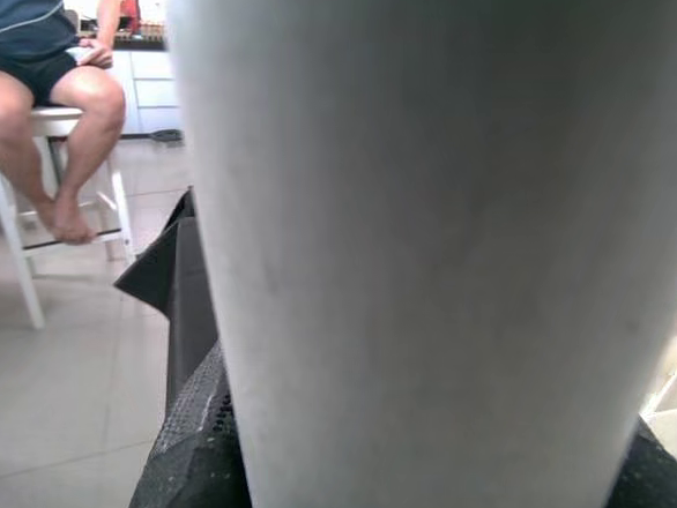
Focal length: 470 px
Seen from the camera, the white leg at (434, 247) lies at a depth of 4.8 centimeters.
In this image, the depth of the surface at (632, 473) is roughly 6.4 centimeters.
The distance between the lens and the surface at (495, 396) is 5.4 centimeters.
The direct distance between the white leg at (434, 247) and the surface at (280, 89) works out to 2.2 centimeters.
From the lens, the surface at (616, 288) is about 4.9 centimeters away.
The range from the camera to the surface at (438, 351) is 5.2 centimeters.
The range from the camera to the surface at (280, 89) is 4.5 centimeters.
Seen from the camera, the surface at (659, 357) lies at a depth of 5.8 centimeters.
